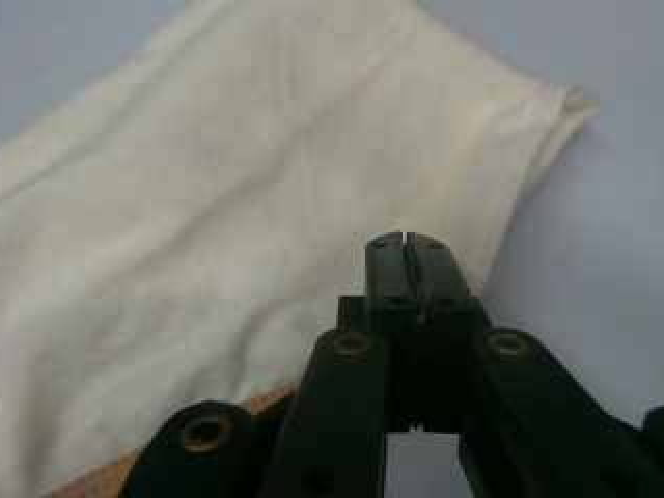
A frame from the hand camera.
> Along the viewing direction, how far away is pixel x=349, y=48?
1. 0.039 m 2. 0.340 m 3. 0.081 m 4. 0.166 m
4.
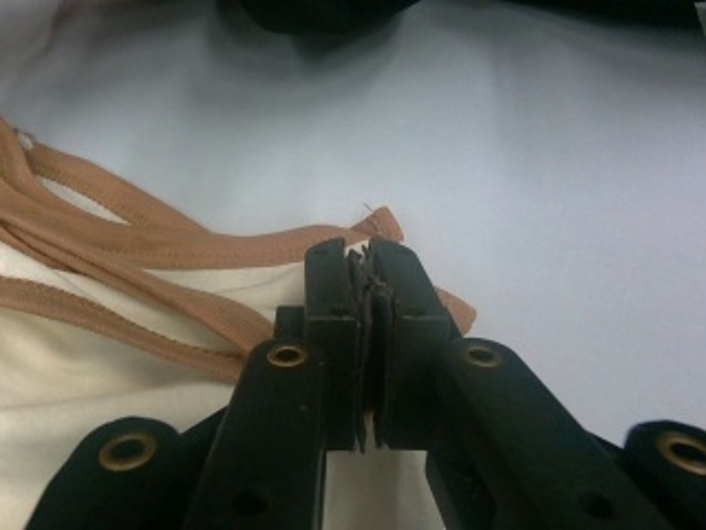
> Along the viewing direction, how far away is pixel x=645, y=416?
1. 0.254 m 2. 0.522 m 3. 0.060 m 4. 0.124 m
4.
